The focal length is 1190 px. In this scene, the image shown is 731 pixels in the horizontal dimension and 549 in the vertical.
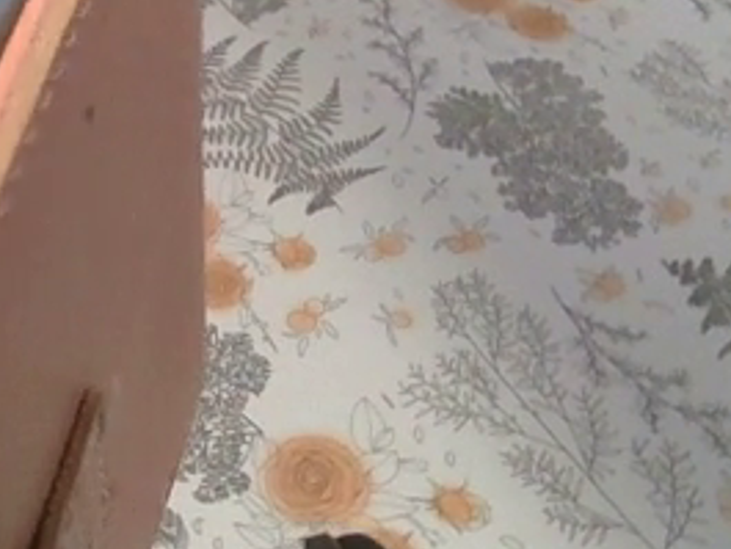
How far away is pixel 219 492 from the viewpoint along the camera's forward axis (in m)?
0.472

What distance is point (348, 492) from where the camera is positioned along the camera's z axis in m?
0.480

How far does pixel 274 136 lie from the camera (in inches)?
23.72

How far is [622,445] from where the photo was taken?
0.507 metres

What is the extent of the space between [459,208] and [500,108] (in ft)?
0.239

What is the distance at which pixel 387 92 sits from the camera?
2.062 feet

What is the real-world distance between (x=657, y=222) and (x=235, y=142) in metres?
0.198

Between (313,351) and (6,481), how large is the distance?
1.428 feet

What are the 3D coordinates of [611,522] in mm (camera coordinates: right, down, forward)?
(87, 91, 485)

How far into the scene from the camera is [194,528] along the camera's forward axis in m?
0.461

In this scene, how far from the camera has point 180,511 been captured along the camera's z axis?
46.4 cm

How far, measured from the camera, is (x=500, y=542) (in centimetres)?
47.4

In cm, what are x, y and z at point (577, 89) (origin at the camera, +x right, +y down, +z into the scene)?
(10.3, -9.5, 64.0)

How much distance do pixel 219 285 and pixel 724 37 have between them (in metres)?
0.312

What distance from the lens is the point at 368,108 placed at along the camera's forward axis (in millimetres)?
619

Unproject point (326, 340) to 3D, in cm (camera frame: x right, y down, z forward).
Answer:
(-1.9, 2.8, 52.4)
